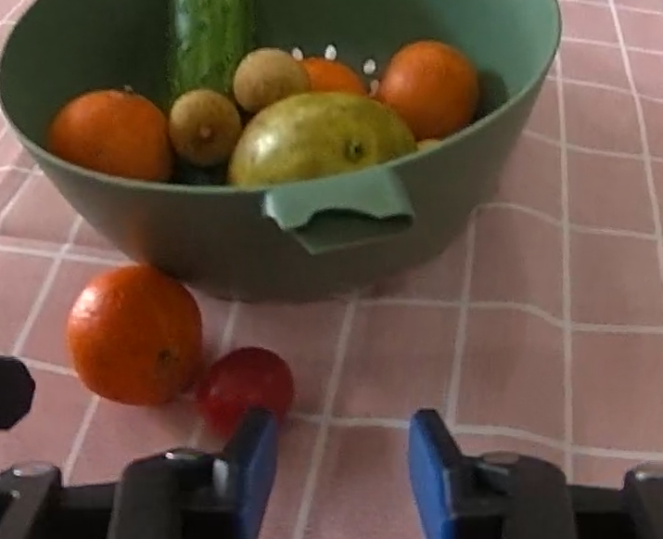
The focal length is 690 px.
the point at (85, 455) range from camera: 8 in
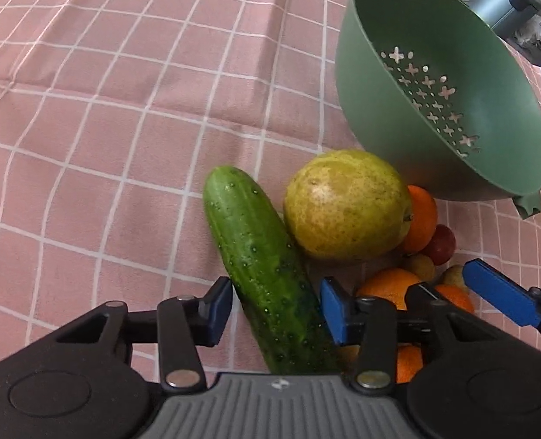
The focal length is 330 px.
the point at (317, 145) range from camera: 8 in
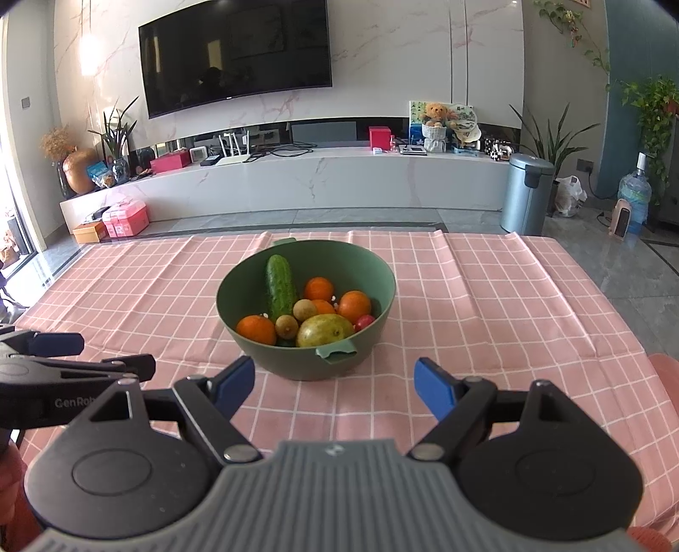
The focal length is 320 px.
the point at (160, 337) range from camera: 15 in
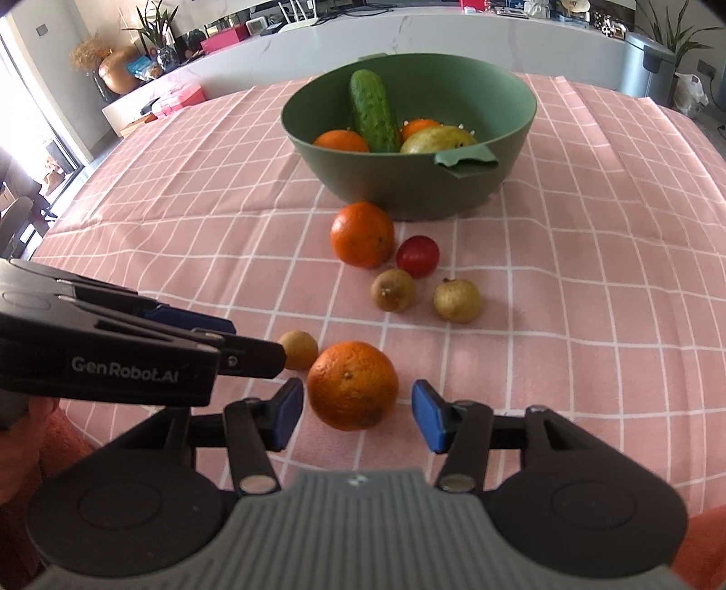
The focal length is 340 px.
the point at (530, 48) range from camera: 41 in
